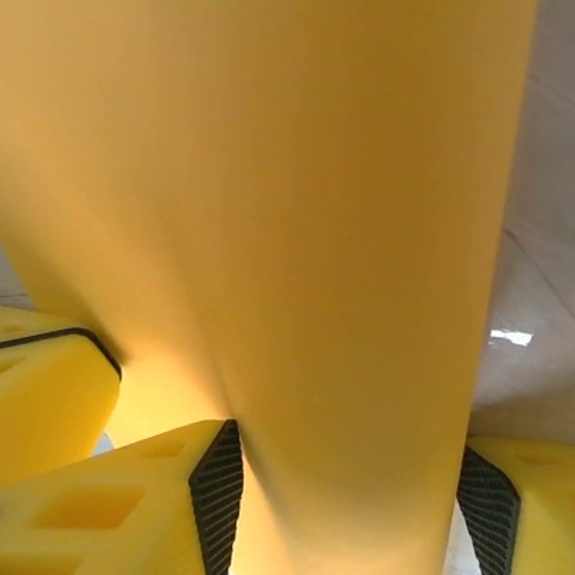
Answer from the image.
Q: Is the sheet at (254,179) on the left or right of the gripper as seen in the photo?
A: Left
